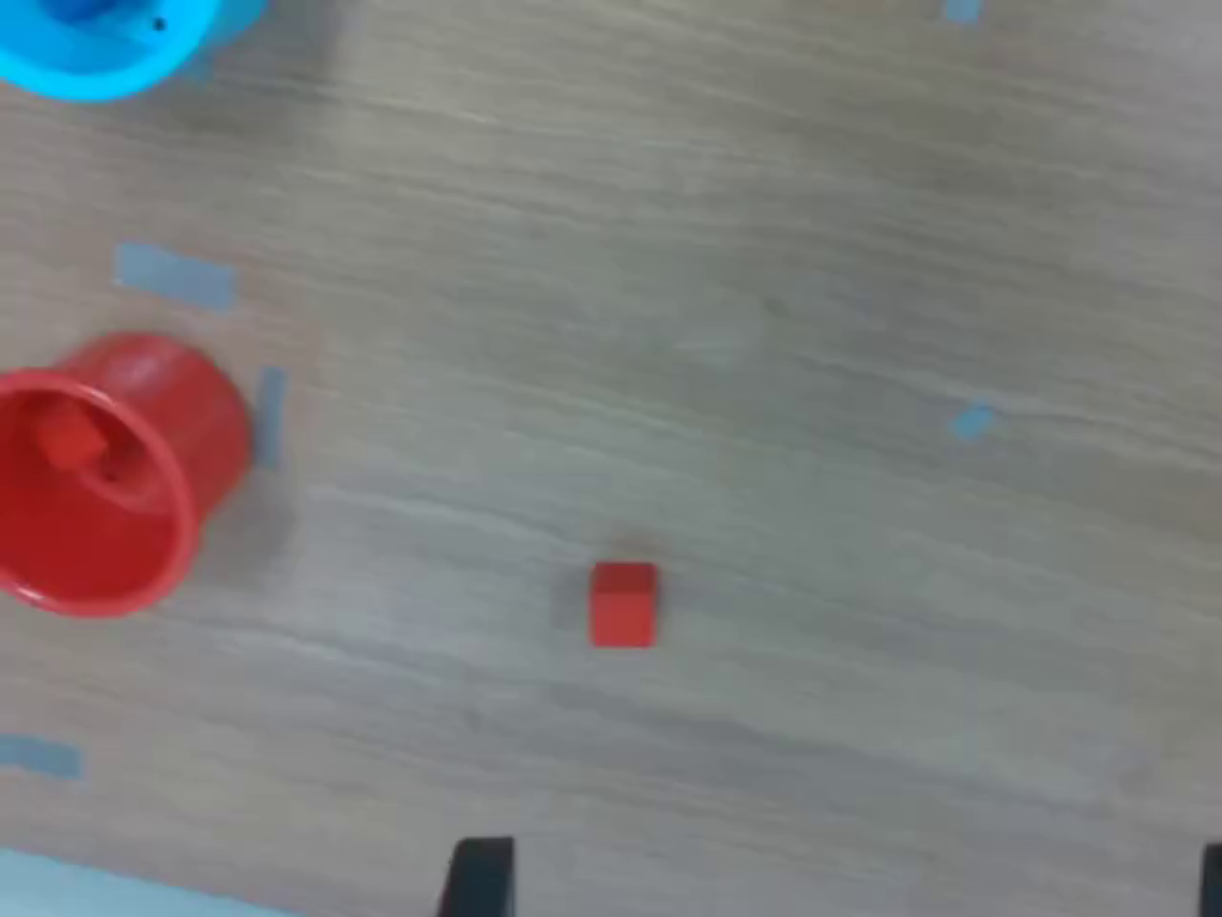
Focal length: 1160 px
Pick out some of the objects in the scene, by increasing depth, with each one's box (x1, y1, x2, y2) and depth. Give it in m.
1. blue tape piece: [951, 403, 997, 441], 0.441 m
2. red cube: [34, 397, 109, 472], 0.444 m
3. blue tape piece: [115, 243, 237, 311], 0.446 m
4. red cube: [590, 562, 659, 648], 0.458 m
5. blue tape piece: [256, 367, 288, 470], 0.465 m
6. red cup: [0, 334, 252, 617], 0.471 m

